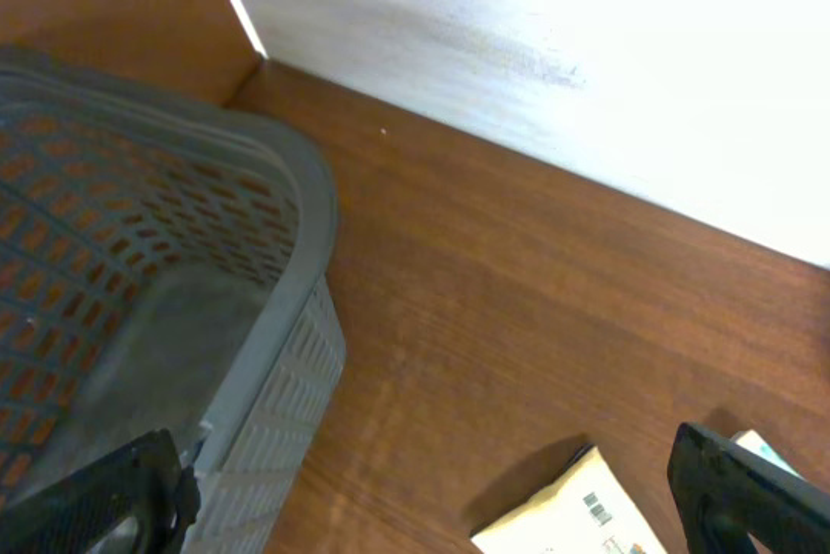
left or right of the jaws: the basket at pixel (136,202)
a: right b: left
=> b
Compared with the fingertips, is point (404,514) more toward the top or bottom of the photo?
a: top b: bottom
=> b
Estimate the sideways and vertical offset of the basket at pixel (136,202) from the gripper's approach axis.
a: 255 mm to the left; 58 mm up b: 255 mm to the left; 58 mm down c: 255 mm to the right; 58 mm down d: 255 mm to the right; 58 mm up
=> b
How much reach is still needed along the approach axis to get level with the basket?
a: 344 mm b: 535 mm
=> a
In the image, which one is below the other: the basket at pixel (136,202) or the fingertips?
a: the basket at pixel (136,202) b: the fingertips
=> b
